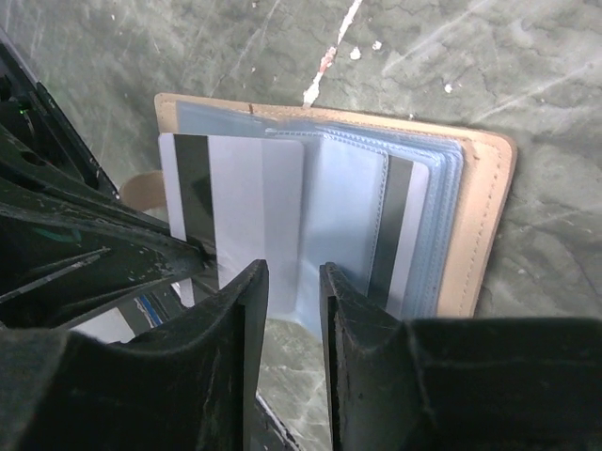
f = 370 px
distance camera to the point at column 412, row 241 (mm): 122
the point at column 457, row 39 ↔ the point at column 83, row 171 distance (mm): 297
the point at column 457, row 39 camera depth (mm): 108
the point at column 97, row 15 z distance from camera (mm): 232
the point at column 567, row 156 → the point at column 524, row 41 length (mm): 33
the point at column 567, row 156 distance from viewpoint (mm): 99
